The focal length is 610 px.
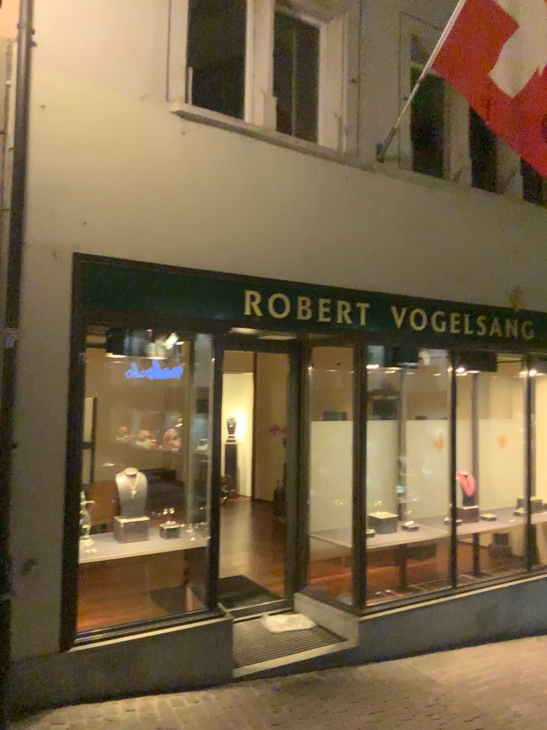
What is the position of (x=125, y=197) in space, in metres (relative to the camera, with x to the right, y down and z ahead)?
(-0.98, -1.07, 4.03)

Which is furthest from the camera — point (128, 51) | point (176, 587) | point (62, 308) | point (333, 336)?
point (333, 336)

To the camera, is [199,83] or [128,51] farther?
[199,83]

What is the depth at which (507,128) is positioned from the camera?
13.6 ft

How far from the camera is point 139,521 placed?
455cm

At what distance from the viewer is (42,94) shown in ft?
12.3

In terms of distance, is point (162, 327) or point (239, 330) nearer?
point (162, 327)

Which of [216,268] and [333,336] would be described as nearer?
[216,268]

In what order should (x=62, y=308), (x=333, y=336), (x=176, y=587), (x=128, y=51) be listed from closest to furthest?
(x=62, y=308) → (x=128, y=51) → (x=176, y=587) → (x=333, y=336)

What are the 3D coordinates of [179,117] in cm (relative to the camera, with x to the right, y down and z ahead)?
(-65, -168, 425)

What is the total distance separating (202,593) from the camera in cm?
446

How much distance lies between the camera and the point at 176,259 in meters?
4.22

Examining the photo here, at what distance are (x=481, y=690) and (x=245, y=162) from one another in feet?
14.2

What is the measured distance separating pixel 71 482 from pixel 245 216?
7.32ft

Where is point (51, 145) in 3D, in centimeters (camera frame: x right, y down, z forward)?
(-138, -132, 376)

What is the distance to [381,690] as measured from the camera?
14.4 ft

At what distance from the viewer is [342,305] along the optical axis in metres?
4.89

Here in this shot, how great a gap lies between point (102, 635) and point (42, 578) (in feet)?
1.88

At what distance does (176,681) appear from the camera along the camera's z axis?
13.3 ft

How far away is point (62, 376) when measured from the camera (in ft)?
12.4

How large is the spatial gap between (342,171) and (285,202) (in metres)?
0.64

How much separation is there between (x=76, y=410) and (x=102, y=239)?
3.66 feet

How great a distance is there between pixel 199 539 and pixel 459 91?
380 centimetres
